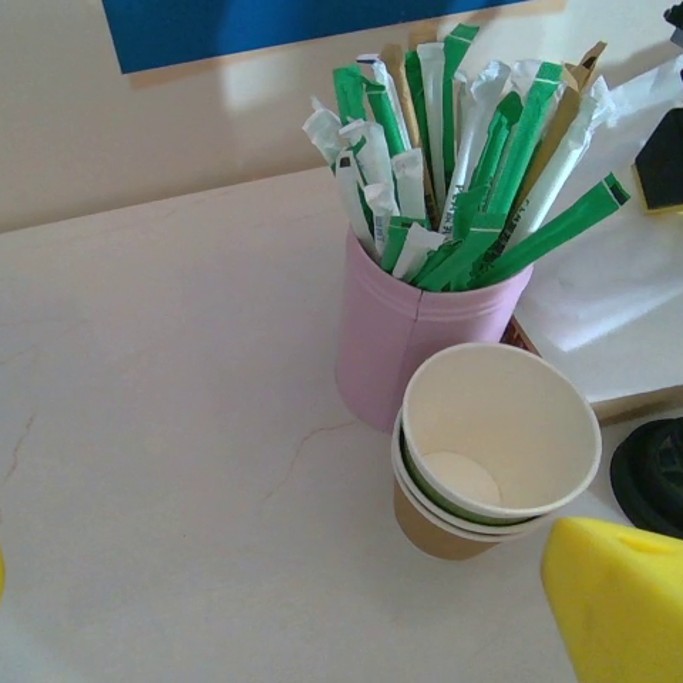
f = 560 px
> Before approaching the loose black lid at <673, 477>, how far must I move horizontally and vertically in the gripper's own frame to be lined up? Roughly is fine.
25 cm to the right; 15 cm down.
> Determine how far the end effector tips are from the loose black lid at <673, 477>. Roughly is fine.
35 cm.
